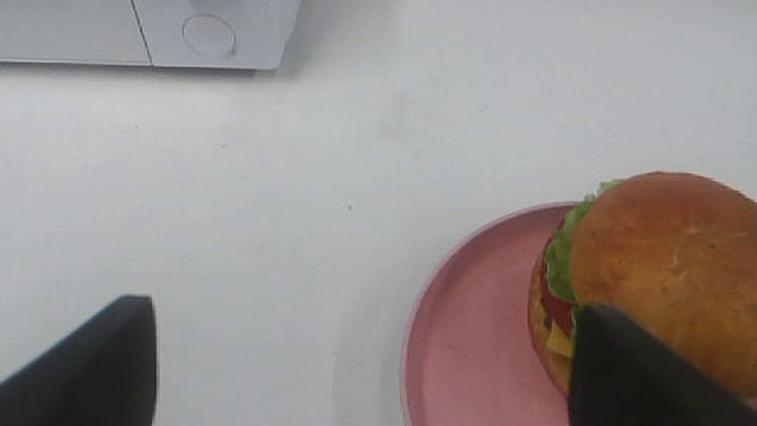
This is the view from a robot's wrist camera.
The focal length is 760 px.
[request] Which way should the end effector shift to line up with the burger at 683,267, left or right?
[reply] With the gripper as reference, the burger at 683,267 sits to the right.
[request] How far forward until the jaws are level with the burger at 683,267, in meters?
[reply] The forward distance from the fingertips along the gripper's axis to the burger at 683,267 is 0.174 m.
